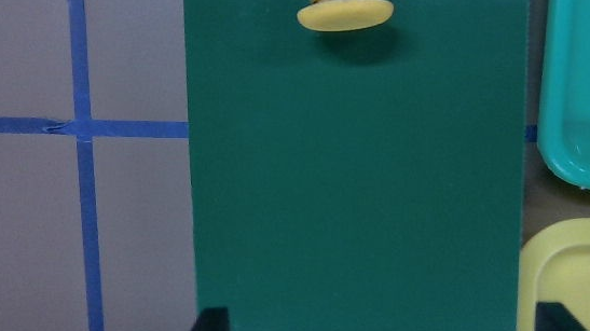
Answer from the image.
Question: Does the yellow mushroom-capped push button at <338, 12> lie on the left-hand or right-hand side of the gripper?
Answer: Left, judging by the image.

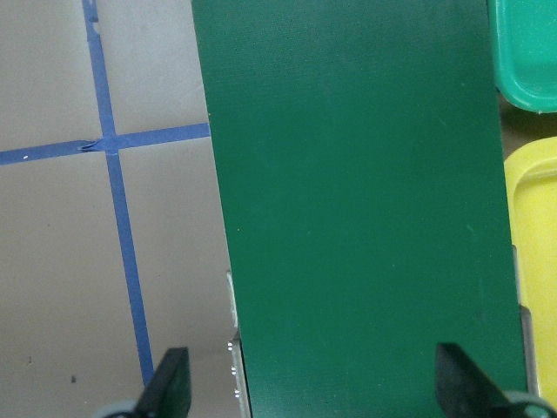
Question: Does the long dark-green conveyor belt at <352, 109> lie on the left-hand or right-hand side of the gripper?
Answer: Right, judging by the image.

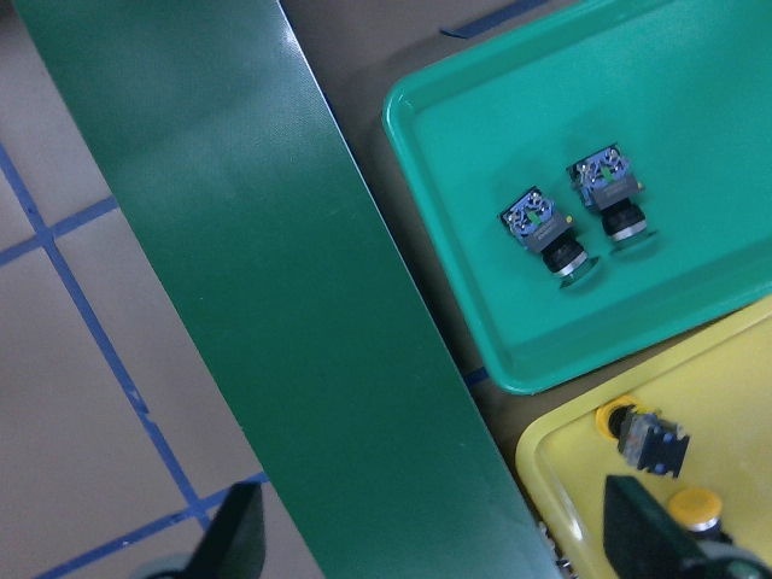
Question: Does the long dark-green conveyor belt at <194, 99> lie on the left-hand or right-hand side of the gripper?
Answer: Left, judging by the image.

